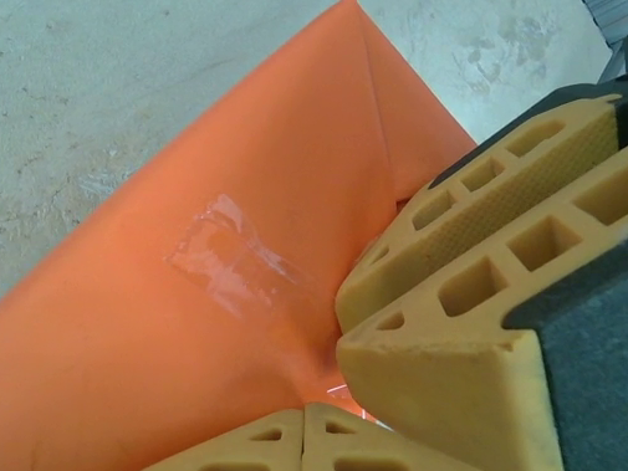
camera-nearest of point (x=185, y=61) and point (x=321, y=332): Point (x=321, y=332)
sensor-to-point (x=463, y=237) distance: 0.095m
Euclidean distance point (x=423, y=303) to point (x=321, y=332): 0.027m
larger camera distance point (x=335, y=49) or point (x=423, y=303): Point (x=335, y=49)
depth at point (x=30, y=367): 0.070m
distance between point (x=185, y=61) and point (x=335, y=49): 0.172m
